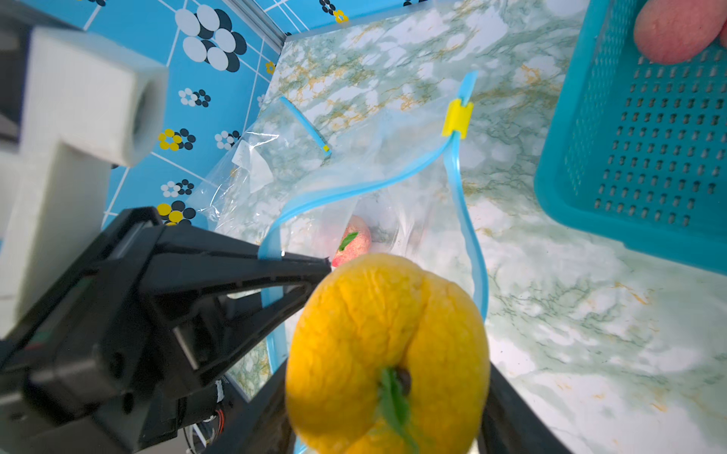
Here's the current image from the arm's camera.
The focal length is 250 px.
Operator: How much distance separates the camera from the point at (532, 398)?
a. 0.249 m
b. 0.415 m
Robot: a.
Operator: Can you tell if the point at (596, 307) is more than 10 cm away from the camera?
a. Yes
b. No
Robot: a.
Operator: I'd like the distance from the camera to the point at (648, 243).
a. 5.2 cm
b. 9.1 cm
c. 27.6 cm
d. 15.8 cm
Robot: d.
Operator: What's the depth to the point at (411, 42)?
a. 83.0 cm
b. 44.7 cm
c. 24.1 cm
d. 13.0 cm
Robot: b.
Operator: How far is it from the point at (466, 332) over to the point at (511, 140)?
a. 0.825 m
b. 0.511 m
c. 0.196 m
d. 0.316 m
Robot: d.
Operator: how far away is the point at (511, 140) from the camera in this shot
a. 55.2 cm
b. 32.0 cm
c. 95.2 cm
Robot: b.
